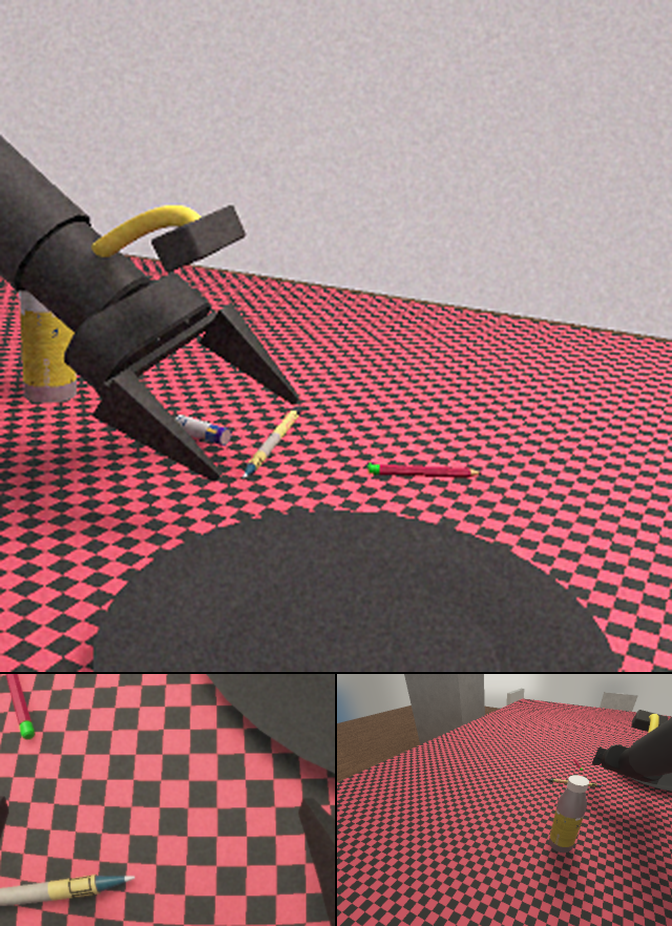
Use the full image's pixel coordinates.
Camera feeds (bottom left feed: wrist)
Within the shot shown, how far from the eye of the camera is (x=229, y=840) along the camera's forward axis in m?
0.168

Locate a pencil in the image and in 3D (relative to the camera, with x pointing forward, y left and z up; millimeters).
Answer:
(17, 691), at (197, 88, 61)

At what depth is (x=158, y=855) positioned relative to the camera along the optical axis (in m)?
0.170

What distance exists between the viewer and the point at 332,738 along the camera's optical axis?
0.520 ft

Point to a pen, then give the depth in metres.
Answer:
[51, 890], 0.162 metres

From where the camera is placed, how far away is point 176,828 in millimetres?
173

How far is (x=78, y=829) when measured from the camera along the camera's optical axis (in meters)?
0.178
